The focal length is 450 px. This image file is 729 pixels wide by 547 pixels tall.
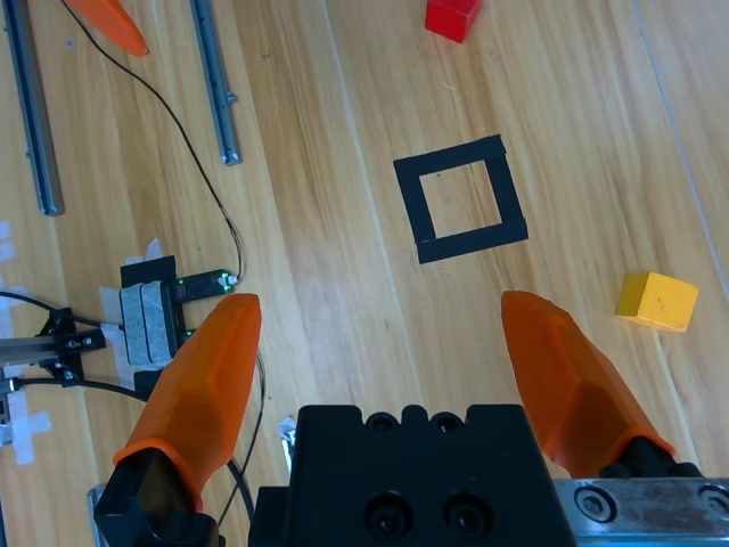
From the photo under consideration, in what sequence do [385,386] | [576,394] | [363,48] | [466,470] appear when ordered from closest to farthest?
[466,470], [576,394], [385,386], [363,48]

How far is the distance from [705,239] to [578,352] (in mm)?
386

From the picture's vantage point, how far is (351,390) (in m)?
0.41

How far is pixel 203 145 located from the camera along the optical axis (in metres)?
0.44

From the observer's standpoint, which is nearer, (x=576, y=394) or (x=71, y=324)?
(x=576, y=394)

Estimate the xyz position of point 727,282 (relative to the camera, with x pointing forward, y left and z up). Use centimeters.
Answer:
(39.2, -32.2, 0.1)

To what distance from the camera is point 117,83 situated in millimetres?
449

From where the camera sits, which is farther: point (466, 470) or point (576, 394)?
point (576, 394)

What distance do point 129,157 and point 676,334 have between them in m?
0.54

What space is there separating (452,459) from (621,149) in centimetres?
43.0

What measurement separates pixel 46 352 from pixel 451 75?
17.96 inches

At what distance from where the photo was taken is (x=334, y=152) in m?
0.43

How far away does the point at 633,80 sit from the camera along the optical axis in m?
0.41

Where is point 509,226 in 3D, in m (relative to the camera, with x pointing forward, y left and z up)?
(0.410, -0.134, 0.052)

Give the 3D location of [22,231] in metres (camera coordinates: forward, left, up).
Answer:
(0.444, 0.345, 0.051)

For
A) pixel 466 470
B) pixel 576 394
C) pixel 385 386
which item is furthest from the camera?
pixel 385 386

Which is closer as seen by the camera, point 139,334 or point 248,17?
point 139,334

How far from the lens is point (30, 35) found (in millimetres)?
455

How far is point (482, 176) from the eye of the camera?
0.42 metres

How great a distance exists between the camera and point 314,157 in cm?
42.9

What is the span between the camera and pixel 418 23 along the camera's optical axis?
17.01 inches

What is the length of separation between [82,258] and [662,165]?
1.834 feet

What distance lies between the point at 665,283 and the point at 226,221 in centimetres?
38.9
